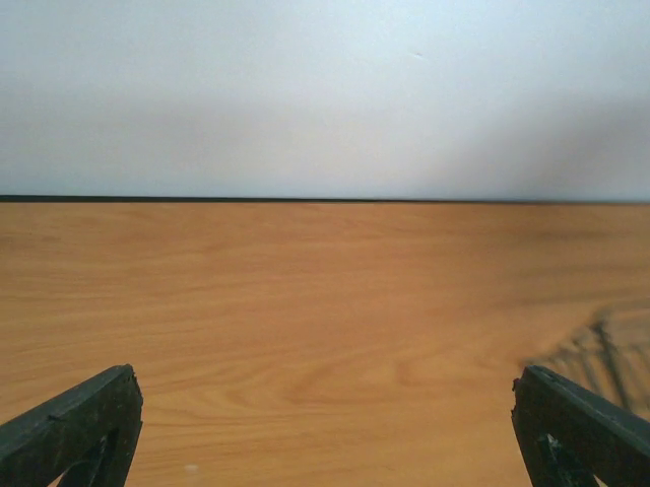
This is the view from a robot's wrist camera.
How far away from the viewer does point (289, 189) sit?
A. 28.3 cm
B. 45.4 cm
B
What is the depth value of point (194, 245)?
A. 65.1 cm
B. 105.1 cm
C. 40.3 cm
C
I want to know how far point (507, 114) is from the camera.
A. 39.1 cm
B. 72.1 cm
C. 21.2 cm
A
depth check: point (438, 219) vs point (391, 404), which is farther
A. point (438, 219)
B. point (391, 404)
A
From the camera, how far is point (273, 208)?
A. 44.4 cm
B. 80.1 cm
A
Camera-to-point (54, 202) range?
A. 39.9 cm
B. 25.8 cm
A
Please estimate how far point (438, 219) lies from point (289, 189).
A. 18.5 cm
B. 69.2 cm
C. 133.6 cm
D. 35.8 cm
A
